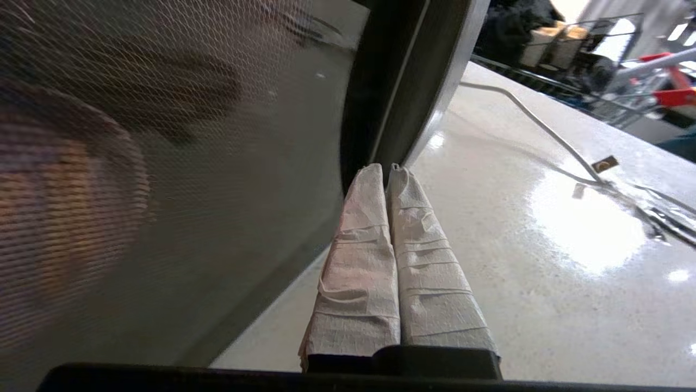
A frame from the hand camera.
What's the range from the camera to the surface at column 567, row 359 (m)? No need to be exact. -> That's 0.28 m.
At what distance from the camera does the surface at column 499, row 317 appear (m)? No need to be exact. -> The surface at column 499, row 317 sits about 0.29 m away.
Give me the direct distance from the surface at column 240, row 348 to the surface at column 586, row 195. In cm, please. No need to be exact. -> Roughly 47 cm.
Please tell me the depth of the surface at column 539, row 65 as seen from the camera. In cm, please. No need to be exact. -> The depth is 103 cm.
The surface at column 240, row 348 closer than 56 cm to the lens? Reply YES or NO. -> YES
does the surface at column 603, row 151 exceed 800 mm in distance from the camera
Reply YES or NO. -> NO
